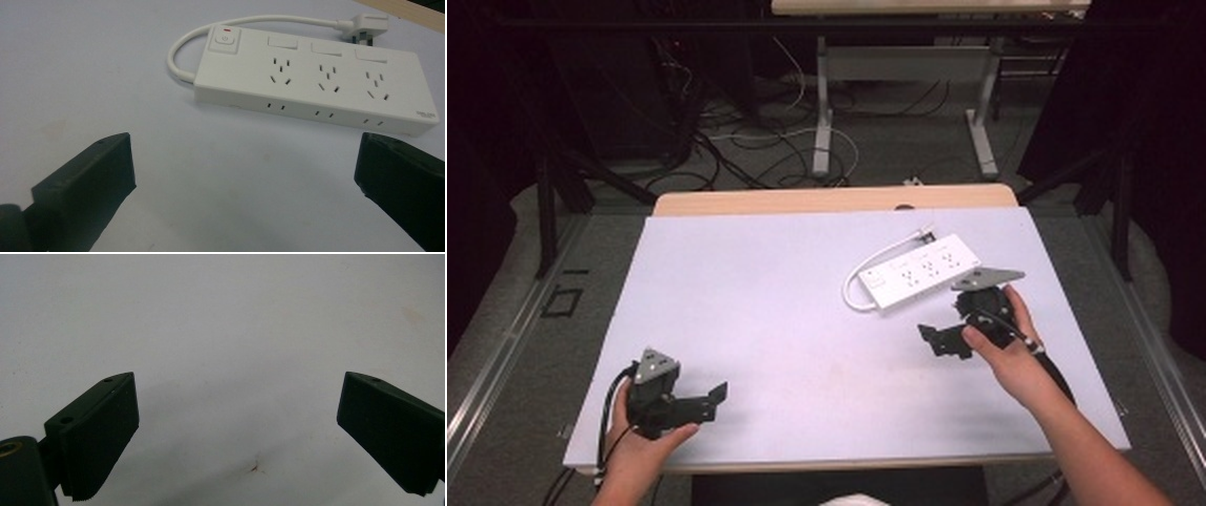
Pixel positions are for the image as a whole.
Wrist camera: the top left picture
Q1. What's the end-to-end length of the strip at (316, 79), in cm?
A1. about 24.8 centimetres

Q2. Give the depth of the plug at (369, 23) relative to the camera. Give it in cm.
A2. about 23.9 centimetres

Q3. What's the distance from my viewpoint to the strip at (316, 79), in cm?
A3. about 20.9 centimetres

